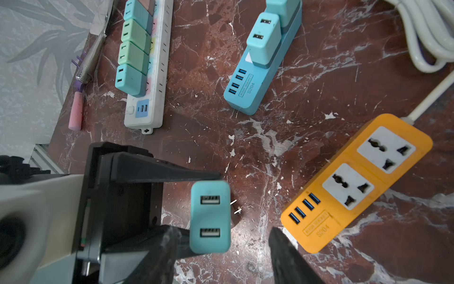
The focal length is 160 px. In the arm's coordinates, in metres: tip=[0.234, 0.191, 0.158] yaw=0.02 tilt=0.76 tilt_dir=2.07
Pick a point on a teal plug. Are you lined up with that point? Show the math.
Teal plug: at (209, 221)
Spot straight below the gripper: (223, 233)
Error right in the picture ≈ -0.008 m
Error up in the picture ≈ 0.006 m
Picture right, in the arm's axes = (cos(yaw), sin(yaw)) = (cos(0.02), sin(0.02)) = (1.000, 0.020)
Picture up, in the arm's axes = (-sin(yaw), cos(yaw)) = (-0.020, 1.000)
Move = error right * picture right + error up * picture up = -0.008 * (1.000, 0.020) + 0.006 * (-0.020, 1.000) = (-0.008, 0.006) m
New position = tip + move = (0.234, 0.191) + (-0.008, 0.006) = (0.226, 0.197) m
Distance to move = sqrt((-0.008)^2 + 0.006^2) = 0.010 m
Lined up (within 0.02 m)? 0.010 < 0.02, so yes
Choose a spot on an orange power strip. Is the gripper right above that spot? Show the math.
Orange power strip: at (317, 231)
Spot straight below the gripper: (223, 233)
Error right in the picture ≈ 0.061 m
Error up in the picture ≈ -0.022 m
Picture right, in the arm's axes = (cos(yaw), sin(yaw)) = (cos(0.02), sin(0.02)) = (1.000, 0.020)
Picture up, in the arm's axes = (-sin(yaw), cos(yaw)) = (-0.020, 1.000)
Move = error right * picture right + error up * picture up = 0.061 * (1.000, 0.020) + (-0.022) * (-0.020, 1.000) = (0.061, -0.021) m
New position = tip + move = (0.234, 0.191) + (0.061, -0.021) = (0.295, 0.170) m
Distance to move = sqrt(0.061^2 + (-0.021)^2) = 0.065 m
Lined up (within 0.02 m)? 0.065 >= 0.02, so no
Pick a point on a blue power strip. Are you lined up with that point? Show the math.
Blue power strip: at (248, 95)
Spot straight below the gripper: (223, 233)
Error right in the picture ≈ -0.011 m (as if seen from straight overhead; perspective puts the point's pixel right of the landing spot)
Error up in the picture ≈ 0.139 m
Picture right, in the arm's axes = (cos(yaw), sin(yaw)) = (cos(0.02), sin(0.02)) = (1.000, 0.020)
Picture up, in the arm's axes = (-sin(yaw), cos(yaw)) = (-0.020, 1.000)
Move = error right * picture right + error up * picture up = -0.011 * (1.000, 0.020) + 0.139 * (-0.020, 1.000) = (-0.014, 0.139) m
New position = tip + move = (0.234, 0.191) + (-0.014, 0.139) = (0.220, 0.330) m
Distance to move = sqrt((-0.014)^2 + 0.139^2) = 0.140 m
Lined up (within 0.02 m)? 0.140 >= 0.02, so no
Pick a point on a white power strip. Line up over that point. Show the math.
White power strip: at (159, 73)
Spot straight below the gripper: (223, 233)
Error right in the picture ≈ -0.191 m
Error up in the picture ≈ 0.221 m
Picture right, in the arm's axes = (cos(yaw), sin(yaw)) = (cos(0.02), sin(0.02)) = (1.000, 0.020)
Picture up, in the arm's axes = (-sin(yaw), cos(yaw)) = (-0.020, 1.000)
Move = error right * picture right + error up * picture up = -0.191 * (1.000, 0.020) + 0.221 * (-0.020, 1.000) = (-0.195, 0.217) m
New position = tip + move = (0.234, 0.191) + (-0.195, 0.217) = (0.039, 0.408) m
Distance to move = sqrt((-0.195)^2 + 0.217^2) = 0.292 m
Lined up before the move (within 0.02 m)? 0.292 >= 0.02, so no
